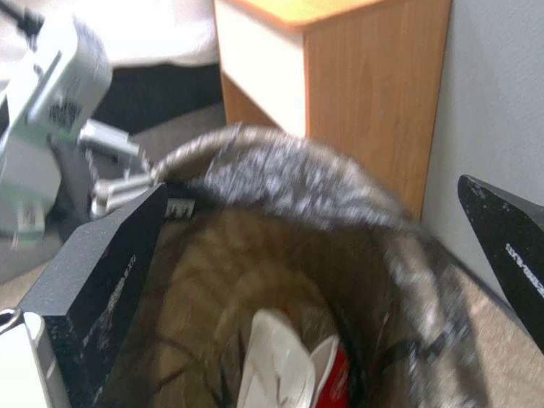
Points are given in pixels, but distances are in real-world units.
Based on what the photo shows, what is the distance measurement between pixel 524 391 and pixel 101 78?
2.388 ft

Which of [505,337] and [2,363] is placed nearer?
[2,363]

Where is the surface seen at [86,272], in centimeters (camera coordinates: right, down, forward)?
(-4.2, 1.1, 8.1)

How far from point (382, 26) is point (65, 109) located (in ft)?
1.514

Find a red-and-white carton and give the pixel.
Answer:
[287,372]

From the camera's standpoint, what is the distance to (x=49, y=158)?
23.5 cm

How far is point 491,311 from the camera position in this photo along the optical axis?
0.695 metres

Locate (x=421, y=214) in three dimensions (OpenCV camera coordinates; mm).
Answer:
(360, 19, 826)

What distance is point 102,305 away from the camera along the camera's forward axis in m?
0.085

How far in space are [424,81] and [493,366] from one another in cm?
41.0

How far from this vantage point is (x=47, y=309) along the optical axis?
73mm

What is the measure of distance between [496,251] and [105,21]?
879 mm

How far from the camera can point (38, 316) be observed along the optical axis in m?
0.072

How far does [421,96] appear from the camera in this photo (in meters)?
0.640

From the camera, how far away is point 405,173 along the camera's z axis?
709mm

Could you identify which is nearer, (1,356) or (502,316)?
(1,356)

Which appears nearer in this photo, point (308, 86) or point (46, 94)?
point (46, 94)

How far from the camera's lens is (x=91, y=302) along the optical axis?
8.1 cm
